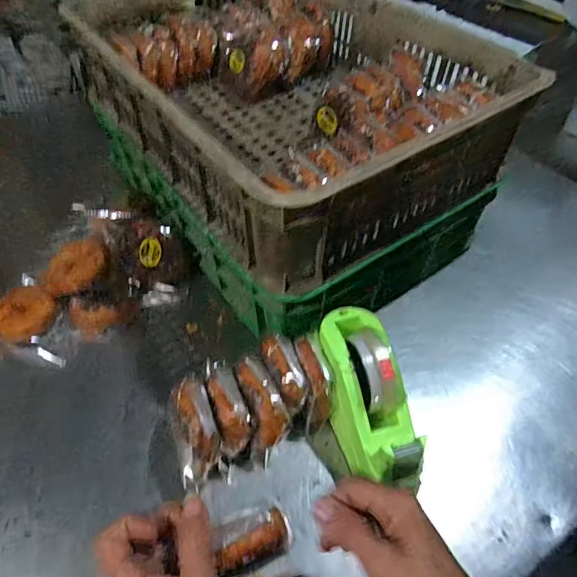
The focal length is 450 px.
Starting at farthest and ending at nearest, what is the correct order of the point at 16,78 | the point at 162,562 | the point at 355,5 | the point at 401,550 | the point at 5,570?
1. the point at 16,78
2. the point at 355,5
3. the point at 5,570
4. the point at 162,562
5. the point at 401,550

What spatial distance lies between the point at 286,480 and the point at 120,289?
0.347 meters

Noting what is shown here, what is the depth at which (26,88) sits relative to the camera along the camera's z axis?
110.0 centimetres

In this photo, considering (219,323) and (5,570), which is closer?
(5,570)

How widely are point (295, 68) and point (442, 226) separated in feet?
1.240

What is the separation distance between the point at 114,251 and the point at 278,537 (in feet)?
1.561

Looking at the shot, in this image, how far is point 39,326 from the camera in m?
0.617

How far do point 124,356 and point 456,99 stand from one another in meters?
0.558

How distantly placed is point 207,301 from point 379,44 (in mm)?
487

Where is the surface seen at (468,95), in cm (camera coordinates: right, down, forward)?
(23.8, -25.6, 59.9)

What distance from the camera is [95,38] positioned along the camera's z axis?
597 millimetres

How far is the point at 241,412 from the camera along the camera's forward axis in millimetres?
469

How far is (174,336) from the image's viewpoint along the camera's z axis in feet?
2.097

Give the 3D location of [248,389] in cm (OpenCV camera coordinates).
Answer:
(-4.3, 10.8, 48.9)

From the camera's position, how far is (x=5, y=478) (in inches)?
20.43

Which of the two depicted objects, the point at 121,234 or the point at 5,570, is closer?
the point at 5,570

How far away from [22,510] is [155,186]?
452mm

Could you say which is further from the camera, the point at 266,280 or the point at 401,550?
the point at 266,280

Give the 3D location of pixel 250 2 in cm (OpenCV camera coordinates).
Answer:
(-6.9, -52.2, 80.6)

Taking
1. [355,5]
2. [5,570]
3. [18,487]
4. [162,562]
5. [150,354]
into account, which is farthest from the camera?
[355,5]

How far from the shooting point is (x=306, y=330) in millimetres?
531

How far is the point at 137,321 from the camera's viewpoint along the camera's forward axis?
2.114 ft

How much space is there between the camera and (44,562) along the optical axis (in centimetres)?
46.4
